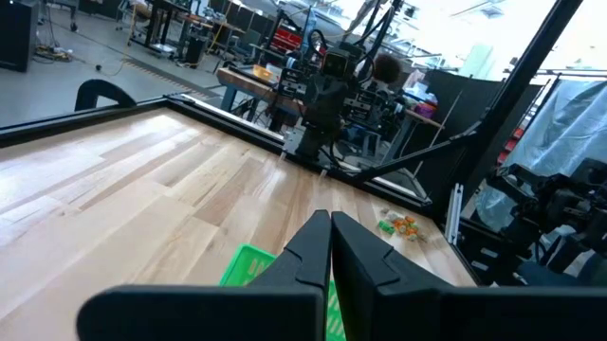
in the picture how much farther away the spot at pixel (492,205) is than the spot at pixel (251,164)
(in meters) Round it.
roughly 2.0 m
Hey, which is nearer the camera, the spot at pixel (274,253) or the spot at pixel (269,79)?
the spot at pixel (274,253)
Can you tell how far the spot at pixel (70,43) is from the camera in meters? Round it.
roughly 3.9 m
